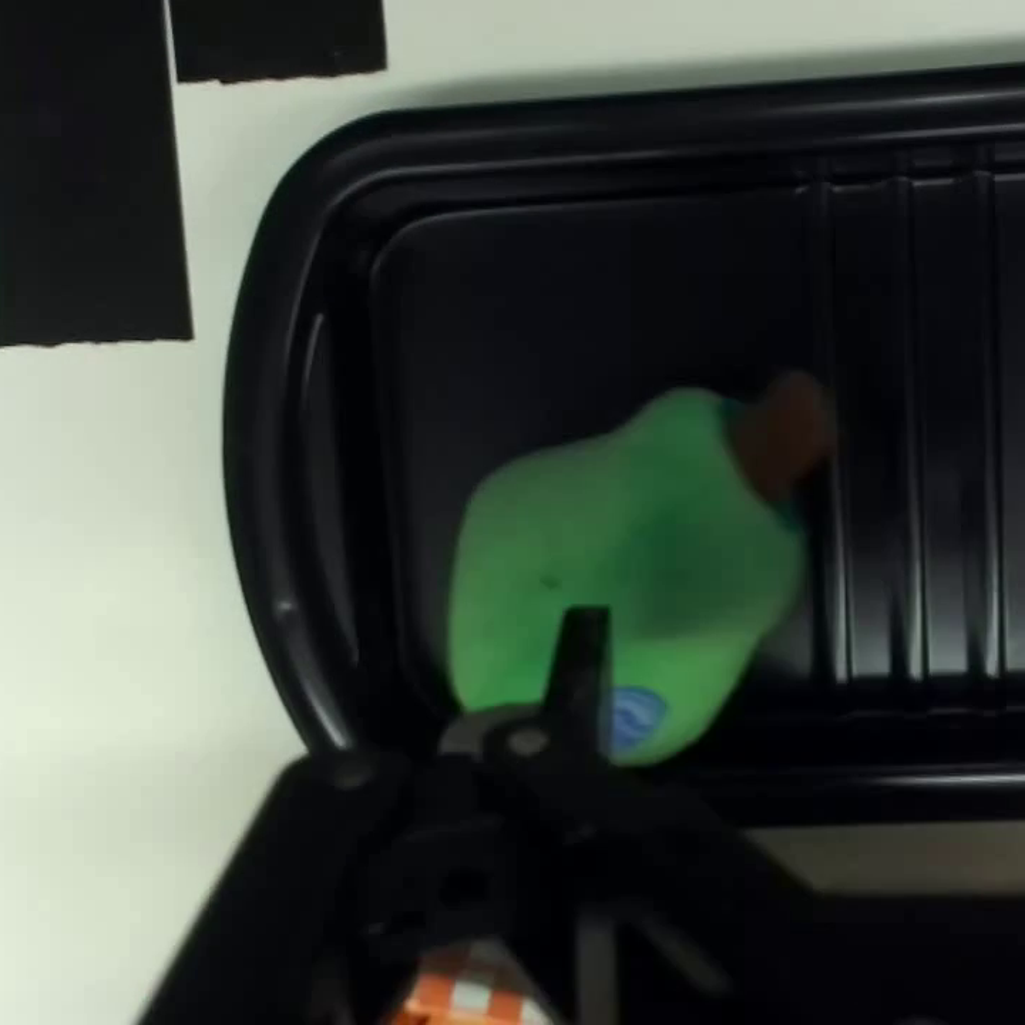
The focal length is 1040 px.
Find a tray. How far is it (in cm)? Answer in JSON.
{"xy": [627, 293], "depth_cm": 23.8}
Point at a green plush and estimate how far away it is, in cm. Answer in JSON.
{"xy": [627, 554], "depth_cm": 20.3}
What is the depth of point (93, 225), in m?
0.251
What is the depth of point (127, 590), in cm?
26.2
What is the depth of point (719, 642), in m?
0.209
